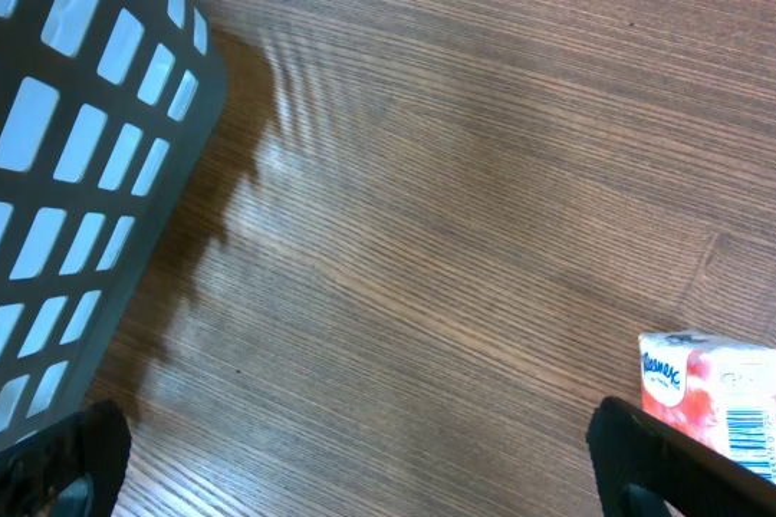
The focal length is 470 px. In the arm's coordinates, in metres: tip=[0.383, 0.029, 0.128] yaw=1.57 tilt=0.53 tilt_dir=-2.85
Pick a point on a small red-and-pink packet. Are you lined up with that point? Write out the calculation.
Small red-and-pink packet: at (716, 379)
Going straight down, the gripper lands at: (407, 342)
Gap right in the picture ≈ 0.113 m
Gap up in the picture ≈ -0.003 m
Picture right, in the arm's axes = (cos(yaw), sin(yaw)) = (cos(1.57), sin(1.57)) = (0.001, 1.000)
Picture up, in the arm's axes = (-sin(yaw), cos(yaw)) = (-1.000, 0.001)
Move = gap right × picture right + gap up × picture up = 0.113 × (0.001, 1.000) + (-0.003) × (-1.000, 0.001) = (0.003, 0.113) m
Goal = tip + move = (0.383, 0.029) + (0.003, 0.113) = (0.386, 0.142) m
Length of the move = √(0.003² + 0.113²) = 0.113 m
Lined up (within 0.02 m)? 0.113 ≥ 0.02, so no
